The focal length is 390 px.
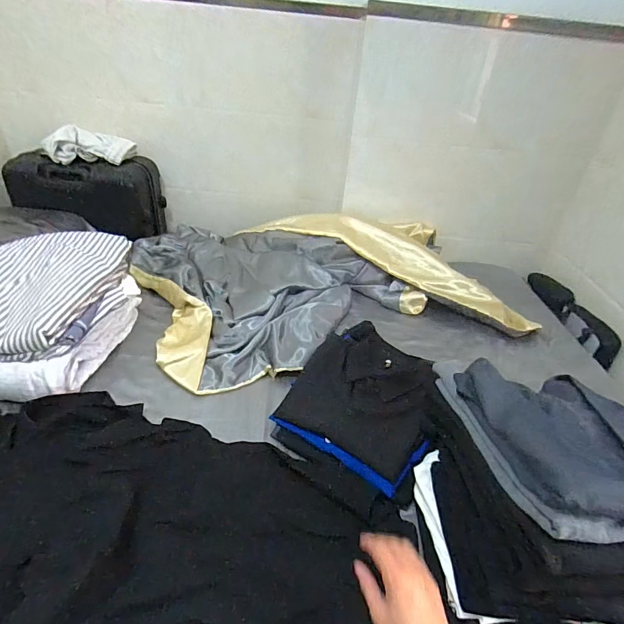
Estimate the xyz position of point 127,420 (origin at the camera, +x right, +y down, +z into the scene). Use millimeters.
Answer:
(-333, 197, 712)

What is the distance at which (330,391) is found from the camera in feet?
2.532

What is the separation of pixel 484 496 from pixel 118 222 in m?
1.407

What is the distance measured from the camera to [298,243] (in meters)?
1.212

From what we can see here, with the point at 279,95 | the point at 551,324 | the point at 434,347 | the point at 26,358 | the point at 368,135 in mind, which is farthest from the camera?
the point at 279,95

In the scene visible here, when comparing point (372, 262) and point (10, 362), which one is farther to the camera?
point (372, 262)

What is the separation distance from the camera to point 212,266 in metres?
1.216

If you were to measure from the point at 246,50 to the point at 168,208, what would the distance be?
0.683 m

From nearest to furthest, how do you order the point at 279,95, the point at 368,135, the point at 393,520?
the point at 393,520 < the point at 368,135 < the point at 279,95

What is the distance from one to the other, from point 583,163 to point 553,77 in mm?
286

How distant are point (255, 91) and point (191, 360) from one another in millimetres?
1133

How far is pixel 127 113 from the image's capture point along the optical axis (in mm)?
1486

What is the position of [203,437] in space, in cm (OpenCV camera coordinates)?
(-19.9, 22.9, 71.8)

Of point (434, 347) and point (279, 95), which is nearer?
point (434, 347)

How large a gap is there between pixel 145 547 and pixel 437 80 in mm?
1366

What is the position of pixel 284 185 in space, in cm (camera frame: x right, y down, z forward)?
(-11.5, -53.1, 165.6)

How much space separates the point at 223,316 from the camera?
0.980m

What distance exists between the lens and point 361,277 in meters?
1.183

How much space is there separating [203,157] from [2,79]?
2.499ft

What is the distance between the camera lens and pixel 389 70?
1.159 metres

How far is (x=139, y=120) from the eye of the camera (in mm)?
1506

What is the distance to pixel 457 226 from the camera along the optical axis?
144.6cm

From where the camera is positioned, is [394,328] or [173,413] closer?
[173,413]
